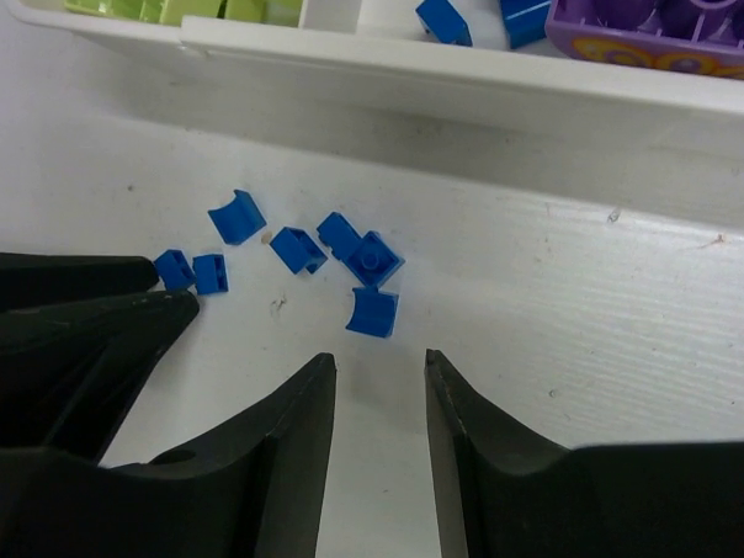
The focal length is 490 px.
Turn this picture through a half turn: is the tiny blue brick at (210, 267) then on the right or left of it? Right
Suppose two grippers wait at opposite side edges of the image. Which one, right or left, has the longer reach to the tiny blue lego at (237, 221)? Right
